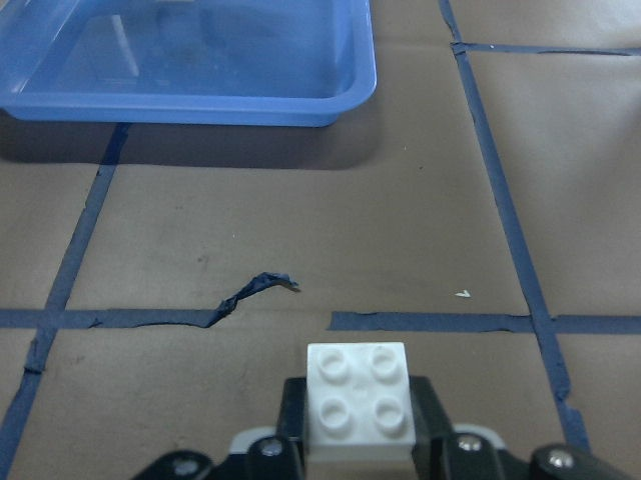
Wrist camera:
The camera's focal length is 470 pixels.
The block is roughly 0.031 m across.
